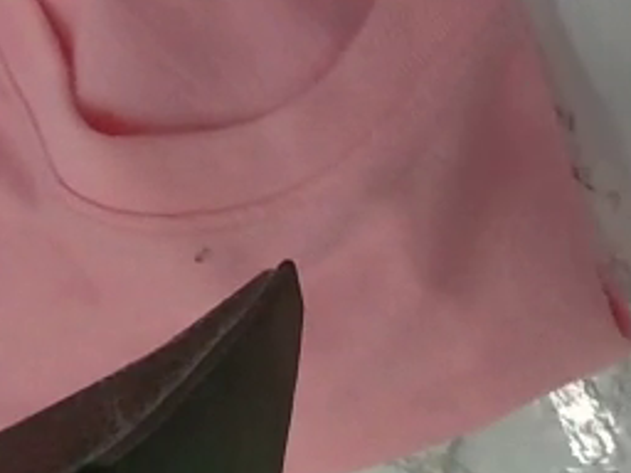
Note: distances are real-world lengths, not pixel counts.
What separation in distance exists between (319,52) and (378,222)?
34 millimetres

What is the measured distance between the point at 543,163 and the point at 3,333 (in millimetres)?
135

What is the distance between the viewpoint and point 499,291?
0.578ft

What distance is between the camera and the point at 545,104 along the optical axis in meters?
0.168

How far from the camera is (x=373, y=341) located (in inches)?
7.34

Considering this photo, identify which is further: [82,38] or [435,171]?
[82,38]

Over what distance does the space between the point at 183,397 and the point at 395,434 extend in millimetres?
104

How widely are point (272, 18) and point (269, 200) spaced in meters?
0.034

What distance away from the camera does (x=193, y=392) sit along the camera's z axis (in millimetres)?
101

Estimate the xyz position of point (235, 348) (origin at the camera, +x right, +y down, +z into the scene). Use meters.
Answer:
(-0.009, 0.013, 0.115)

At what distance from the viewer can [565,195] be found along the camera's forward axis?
0.558ft

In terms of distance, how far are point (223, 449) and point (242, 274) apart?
0.276 ft

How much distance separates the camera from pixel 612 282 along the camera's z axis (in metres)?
0.172

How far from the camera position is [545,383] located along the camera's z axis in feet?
0.592

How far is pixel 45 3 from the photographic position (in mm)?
202

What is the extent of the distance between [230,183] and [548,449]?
8.0cm

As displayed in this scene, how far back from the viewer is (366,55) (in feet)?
0.565

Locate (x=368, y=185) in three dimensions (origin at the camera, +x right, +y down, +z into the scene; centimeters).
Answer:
(1.0, -0.9, 17.6)

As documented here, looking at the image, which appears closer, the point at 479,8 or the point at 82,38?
the point at 479,8

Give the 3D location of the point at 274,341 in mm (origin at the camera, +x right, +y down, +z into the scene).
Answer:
(-5, 14, 133)
